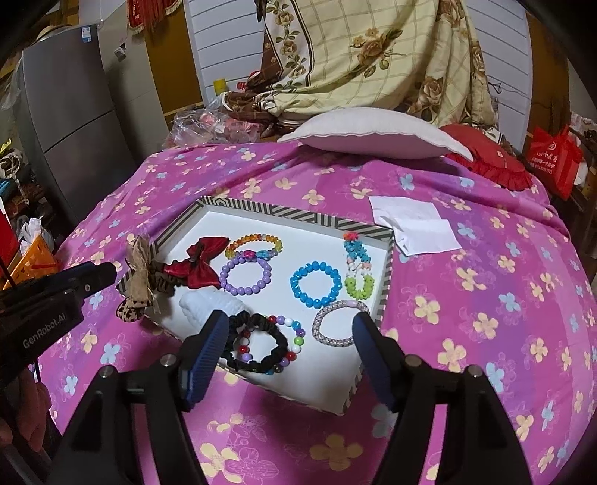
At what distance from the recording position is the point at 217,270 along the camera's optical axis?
306 millimetres

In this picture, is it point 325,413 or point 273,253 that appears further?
point 273,253

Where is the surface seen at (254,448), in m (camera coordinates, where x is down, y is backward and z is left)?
(0.178, -0.152, 0.031)

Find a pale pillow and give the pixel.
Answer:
[373,138]

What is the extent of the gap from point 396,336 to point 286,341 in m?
0.116

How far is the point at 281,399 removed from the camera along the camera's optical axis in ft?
0.612

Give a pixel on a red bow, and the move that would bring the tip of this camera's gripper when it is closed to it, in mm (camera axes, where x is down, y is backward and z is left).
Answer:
(201,261), offset (-28, -166, 118)

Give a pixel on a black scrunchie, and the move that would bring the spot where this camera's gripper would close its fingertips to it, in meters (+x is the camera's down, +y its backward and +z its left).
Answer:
[276, 335], offset (0.046, -0.093, 0.013)

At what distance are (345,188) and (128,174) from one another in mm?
1441

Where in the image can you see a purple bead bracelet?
(222, 278)

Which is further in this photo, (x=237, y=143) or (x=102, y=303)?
(x=237, y=143)

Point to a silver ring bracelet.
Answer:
[317,324]

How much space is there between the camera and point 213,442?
15.6 cm

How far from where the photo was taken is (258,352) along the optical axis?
221 millimetres

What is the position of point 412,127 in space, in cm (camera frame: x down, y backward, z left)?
(-26.7, -36.9, -26.0)

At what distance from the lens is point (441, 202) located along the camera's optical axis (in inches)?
14.29

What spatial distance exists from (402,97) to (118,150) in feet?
5.064

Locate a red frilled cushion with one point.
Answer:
(488,160)

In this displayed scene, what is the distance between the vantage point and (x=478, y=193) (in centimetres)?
34.1

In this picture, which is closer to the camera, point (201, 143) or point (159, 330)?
point (159, 330)

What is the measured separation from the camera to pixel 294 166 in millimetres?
468

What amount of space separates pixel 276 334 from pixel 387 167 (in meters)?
0.392

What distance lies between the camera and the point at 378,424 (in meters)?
0.155
